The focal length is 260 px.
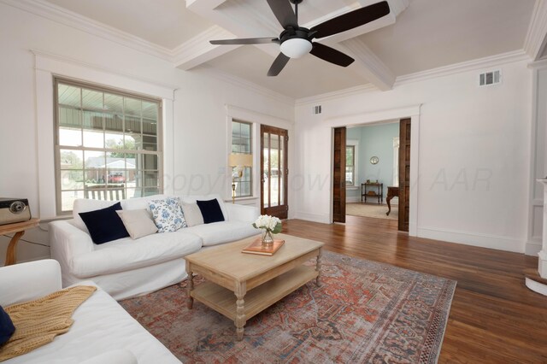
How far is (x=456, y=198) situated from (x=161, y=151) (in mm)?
4956

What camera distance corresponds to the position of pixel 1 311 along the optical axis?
116 centimetres

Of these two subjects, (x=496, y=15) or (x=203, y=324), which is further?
(x=496, y=15)

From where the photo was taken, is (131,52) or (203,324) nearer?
(203,324)

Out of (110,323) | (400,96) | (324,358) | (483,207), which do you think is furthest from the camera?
(400,96)

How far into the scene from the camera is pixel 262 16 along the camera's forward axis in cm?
289

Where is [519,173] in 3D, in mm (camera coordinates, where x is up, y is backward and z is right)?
(137, -3891, 3740)

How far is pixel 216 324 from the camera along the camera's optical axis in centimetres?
202

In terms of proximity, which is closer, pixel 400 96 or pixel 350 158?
pixel 400 96

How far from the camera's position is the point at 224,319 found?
2092 millimetres

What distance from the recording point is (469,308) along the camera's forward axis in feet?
7.56

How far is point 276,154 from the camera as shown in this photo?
610 cm

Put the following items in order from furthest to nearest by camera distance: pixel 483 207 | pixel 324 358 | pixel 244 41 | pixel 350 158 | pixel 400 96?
pixel 350 158 > pixel 400 96 > pixel 483 207 > pixel 244 41 > pixel 324 358

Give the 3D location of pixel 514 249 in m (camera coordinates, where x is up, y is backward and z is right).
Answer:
(-1.03, -3.91, 3.68)

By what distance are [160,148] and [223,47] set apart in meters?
1.76

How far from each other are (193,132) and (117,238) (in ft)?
7.07

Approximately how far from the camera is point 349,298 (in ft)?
7.99

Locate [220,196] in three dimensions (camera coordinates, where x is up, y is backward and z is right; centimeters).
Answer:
(-26, -473, -97)

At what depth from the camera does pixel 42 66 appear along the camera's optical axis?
284 centimetres

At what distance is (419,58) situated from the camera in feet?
13.3

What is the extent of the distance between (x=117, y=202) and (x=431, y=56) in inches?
195

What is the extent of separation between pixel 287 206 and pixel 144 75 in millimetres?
4122

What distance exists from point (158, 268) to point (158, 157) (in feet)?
6.35
